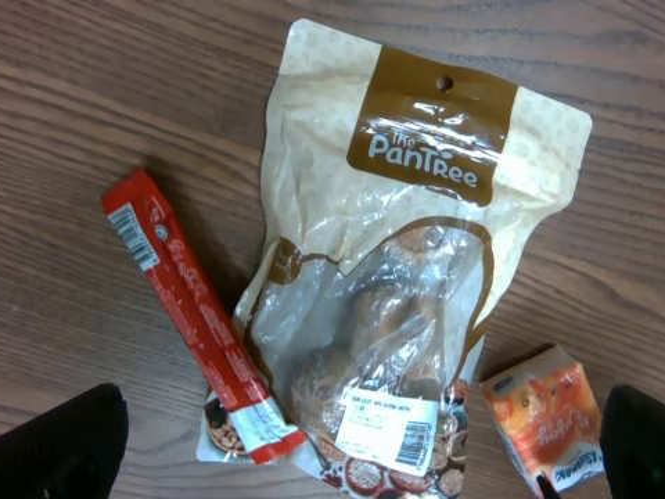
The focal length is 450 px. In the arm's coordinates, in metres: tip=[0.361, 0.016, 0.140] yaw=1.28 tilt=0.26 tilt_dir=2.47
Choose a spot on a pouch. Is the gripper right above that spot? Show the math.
Pouch: at (394, 277)
Spot straight below the gripper: (332, 268)
Error right in the picture ~ 0.029 m
Error up in the picture ~ -0.005 m
Picture right, in the arm's axes = (cos(yaw), sin(yaw)) = (cos(1.28), sin(1.28)) = (0.287, 0.958)
Picture up, in the arm's axes = (-sin(yaw), cos(yaw)) = (-0.958, 0.287)
Move = error right * picture right + error up * picture up = 0.029 * (0.287, 0.958) + (-0.005) * (-0.958, 0.287) = (0.013, 0.026) m
Goal = tip + move = (0.361, 0.016) + (0.013, 0.026) = (0.374, 0.042) m
Distance to move = sqrt(0.013**2 + 0.026**2) = 0.029 m
Lined up (within 0.02 m)? 0.029 >= 0.02, so no
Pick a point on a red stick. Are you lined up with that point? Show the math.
Red stick: at (200, 333)
Spot straight below the gripper: (332, 268)
Error right in the picture ~ -0.064 m
Error up in the picture ~ -0.034 m
Picture right, in the arm's axes = (cos(yaw), sin(yaw)) = (cos(1.28), sin(1.28)) = (0.287, 0.958)
Picture up, in the arm's axes = (-sin(yaw), cos(yaw)) = (-0.958, 0.287)
Move = error right * picture right + error up * picture up = -0.064 * (0.287, 0.958) + (-0.034) * (-0.958, 0.287) = (0.014, -0.071) m
Goal = tip + move = (0.361, 0.016) + (0.014, -0.071) = (0.375, -0.055) m
Distance to move = sqrt(0.014**2 + (-0.071)**2) = 0.072 m
Lined up (within 0.02 m)? 0.072 >= 0.02, so no
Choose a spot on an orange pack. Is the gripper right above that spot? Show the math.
Orange pack: at (545, 430)
Spot straight below the gripper: (332, 268)
Error right in the picture ~ 0.115 m
Error up in the picture ~ -0.093 m
Picture right, in the arm's axes = (cos(yaw), sin(yaw)) = (cos(1.28), sin(1.28)) = (0.287, 0.958)
Picture up, in the arm's axes = (-sin(yaw), cos(yaw)) = (-0.958, 0.287)
Move = error right * picture right + error up * picture up = 0.115 * (0.287, 0.958) + (-0.093) * (-0.958, 0.287) = (0.122, 0.083) m
Goal = tip + move = (0.361, 0.016) + (0.122, 0.083) = (0.483, 0.099) m
Distance to move = sqrt(0.122**2 + 0.083**2) = 0.148 m
Lined up (within 0.02 m)? 0.148 >= 0.02, so no
